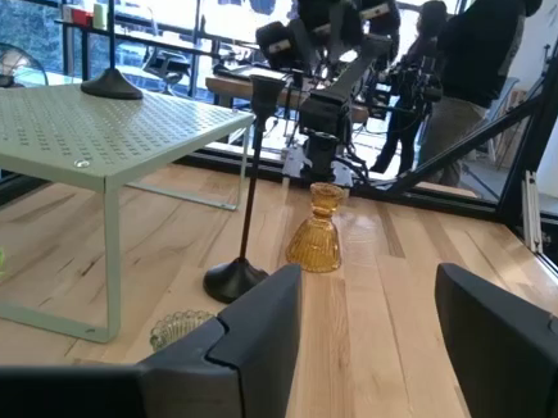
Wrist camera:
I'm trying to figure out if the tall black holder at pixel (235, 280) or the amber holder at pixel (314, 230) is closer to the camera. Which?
the tall black holder
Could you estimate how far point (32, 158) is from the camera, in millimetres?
307 millimetres
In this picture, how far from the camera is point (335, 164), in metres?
0.787 metres
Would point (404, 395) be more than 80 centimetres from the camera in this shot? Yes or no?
no
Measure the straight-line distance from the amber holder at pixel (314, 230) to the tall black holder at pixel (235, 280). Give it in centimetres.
12.8 centimetres
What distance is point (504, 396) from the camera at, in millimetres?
68 millimetres
